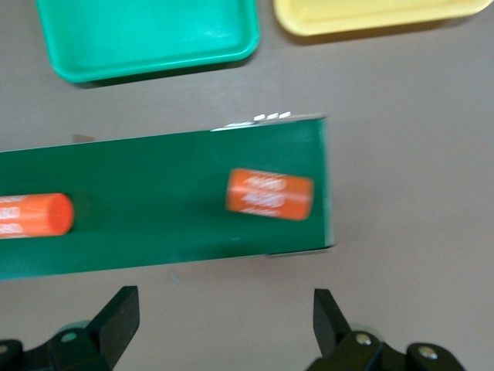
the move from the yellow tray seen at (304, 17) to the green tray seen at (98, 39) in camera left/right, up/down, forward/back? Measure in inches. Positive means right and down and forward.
-10.2, +1.0, +0.1
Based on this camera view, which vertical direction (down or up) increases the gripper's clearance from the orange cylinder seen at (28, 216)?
down
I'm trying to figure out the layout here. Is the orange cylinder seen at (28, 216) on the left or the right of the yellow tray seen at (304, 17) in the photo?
left
